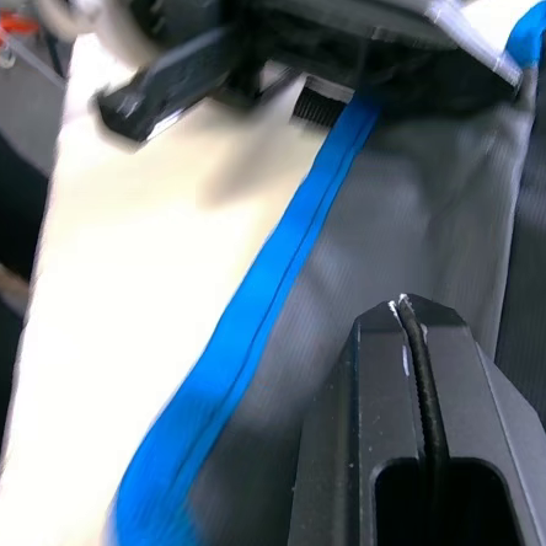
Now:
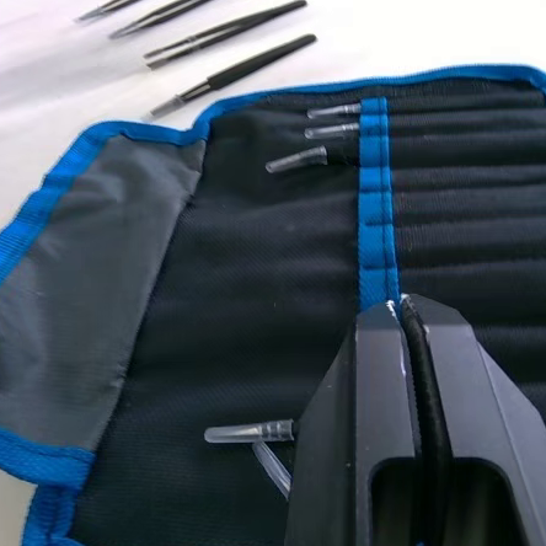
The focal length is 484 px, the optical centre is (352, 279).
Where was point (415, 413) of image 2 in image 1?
on the gripper
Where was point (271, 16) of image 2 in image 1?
out of view
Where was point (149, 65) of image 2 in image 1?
out of view
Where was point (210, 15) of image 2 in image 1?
out of view
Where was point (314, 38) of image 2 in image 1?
out of view
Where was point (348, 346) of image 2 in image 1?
on the gripper
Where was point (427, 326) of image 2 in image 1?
on the gripper
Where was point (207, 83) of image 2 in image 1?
out of view
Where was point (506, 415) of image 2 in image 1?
on the gripper
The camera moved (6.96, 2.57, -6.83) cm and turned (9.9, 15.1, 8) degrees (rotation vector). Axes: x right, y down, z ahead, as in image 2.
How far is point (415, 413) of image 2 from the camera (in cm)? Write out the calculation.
Same point in image 1: it moves with the camera, so can't triangulate
Depth ~ 6.2 cm
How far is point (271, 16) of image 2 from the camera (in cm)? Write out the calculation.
Same point in image 1: out of view, so can't triangulate
Depth ~ 31.3 cm
